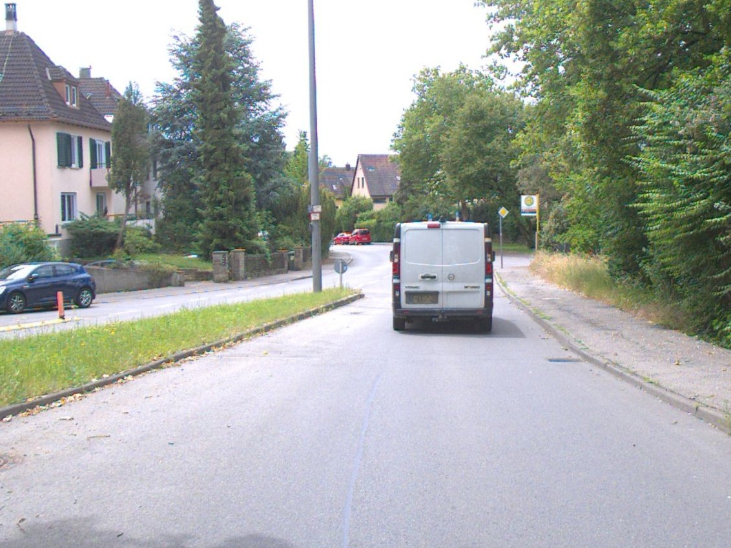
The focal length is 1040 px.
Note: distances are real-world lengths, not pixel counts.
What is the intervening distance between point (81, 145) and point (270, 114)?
13.5 metres

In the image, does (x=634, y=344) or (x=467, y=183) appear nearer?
(x=634, y=344)

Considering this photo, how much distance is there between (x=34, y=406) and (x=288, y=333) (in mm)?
9386

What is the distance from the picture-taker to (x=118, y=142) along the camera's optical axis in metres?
52.2

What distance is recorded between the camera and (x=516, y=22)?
28.2 m

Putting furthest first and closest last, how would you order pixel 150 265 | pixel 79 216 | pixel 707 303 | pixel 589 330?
pixel 79 216 > pixel 150 265 > pixel 589 330 > pixel 707 303

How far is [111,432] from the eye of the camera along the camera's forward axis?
27.7 feet

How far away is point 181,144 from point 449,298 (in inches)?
1959

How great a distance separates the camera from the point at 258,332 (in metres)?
18.1

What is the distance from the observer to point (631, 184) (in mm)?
22114

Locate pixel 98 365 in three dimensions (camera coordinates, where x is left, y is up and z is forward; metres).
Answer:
(2.87, -0.94, 11.62)

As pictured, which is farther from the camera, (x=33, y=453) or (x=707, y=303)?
(x=707, y=303)

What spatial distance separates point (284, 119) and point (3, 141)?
19.0m

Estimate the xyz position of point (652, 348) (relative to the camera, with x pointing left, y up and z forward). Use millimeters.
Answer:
(-4117, -1033, 14726)

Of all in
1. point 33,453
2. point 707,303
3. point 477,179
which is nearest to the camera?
point 33,453

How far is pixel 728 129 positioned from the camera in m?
15.0

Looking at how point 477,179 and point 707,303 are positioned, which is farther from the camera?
point 477,179

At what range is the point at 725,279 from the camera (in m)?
15.9

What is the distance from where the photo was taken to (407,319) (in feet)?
61.1

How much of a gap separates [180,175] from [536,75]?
37.9 metres

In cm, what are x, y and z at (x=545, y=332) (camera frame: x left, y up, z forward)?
(-336, -105, 1929)

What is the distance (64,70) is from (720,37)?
1776 inches

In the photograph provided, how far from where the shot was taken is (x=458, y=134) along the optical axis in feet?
253
